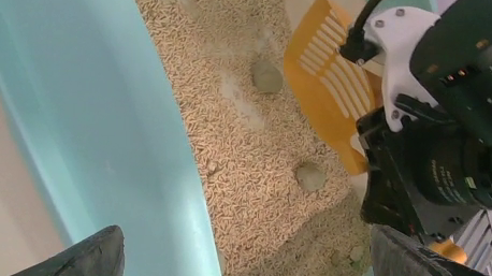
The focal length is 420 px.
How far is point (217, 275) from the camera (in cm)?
19.3
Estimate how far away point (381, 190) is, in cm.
29.7
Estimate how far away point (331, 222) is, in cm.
44.2
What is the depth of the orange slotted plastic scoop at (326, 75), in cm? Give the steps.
Real size ≈ 13.4 cm
Edge pixels: (306, 13), (359, 174)
Apparent size = sqrt((359 - 306)^2 + (174 - 13)^2) = 169 px
Distance = focal length * real size / apparent size = 420 * 13.4 / 169 = 33.3 cm
